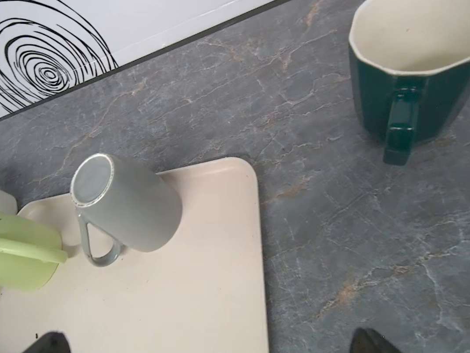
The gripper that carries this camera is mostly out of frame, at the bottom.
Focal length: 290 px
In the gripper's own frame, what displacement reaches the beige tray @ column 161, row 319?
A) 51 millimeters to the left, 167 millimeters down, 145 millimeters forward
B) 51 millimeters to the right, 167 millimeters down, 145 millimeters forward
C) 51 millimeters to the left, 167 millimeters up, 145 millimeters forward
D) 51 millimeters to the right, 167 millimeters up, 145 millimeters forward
A) 51 millimeters to the left, 167 millimeters down, 145 millimeters forward
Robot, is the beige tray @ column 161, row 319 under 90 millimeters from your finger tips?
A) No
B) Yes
A) No
